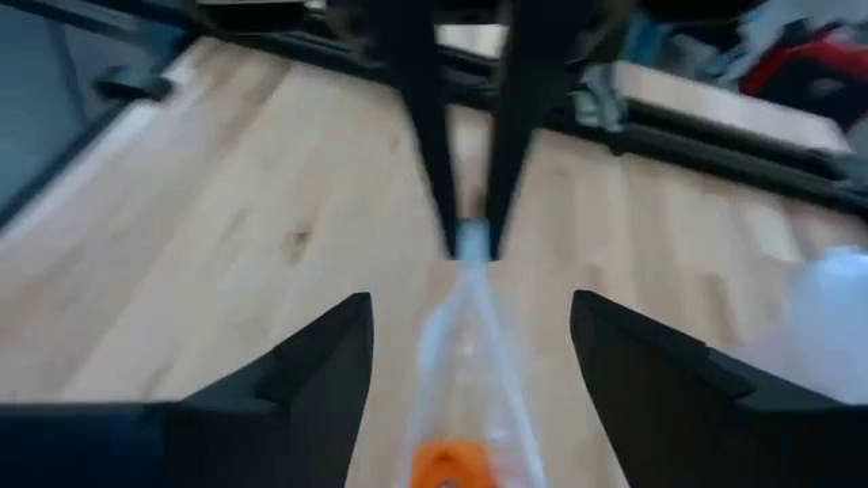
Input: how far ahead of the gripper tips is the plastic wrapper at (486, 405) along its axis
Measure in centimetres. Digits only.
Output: 13
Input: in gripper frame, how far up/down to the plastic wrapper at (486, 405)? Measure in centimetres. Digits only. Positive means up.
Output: -14
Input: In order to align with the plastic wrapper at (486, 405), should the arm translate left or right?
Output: right
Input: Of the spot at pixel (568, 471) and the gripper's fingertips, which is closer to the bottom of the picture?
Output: the spot at pixel (568, 471)
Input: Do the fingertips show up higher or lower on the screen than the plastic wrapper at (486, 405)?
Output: higher
